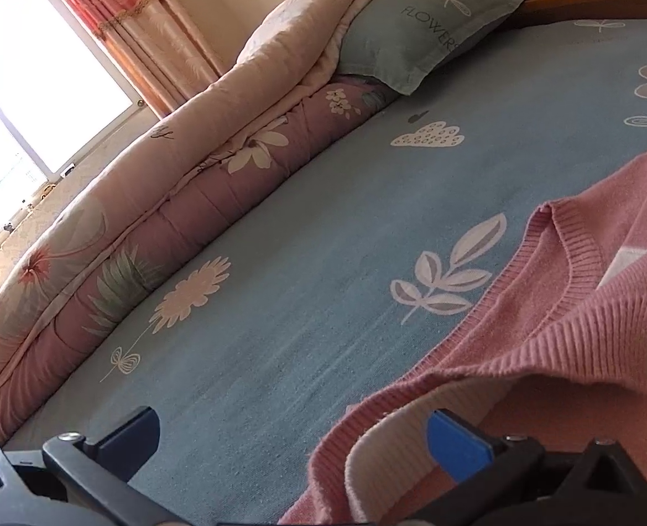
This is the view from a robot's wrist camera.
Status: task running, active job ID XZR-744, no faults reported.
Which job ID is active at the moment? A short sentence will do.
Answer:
The active job ID is XZR-744.
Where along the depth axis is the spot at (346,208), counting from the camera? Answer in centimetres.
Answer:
That's 49.3 centimetres.
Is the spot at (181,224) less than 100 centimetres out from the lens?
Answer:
Yes
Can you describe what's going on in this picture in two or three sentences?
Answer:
A bed with a blue-grey sheet printed with pale leaves and flowers fills most of the view, with a pink floral quilt folded along one side and a grey-green pillow near the top. A pink knitted garment with ribbed edging lies on the bed at the lower right, close to the two dark gripper fingers with blue pads. A bright window and a peach-toned curtain are in the upper left.
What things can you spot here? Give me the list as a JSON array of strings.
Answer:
["blue-grey patterned bedsheet", "pink floral quilt", "grey-green pillow", "pink knitted garment", "curtain", "window", "gripper fingers with blue pads"]
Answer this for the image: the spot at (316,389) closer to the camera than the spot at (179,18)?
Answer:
Yes
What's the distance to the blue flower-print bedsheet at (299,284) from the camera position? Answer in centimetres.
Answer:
I'd estimate 42.0 centimetres.
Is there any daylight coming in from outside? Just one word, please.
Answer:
Yes
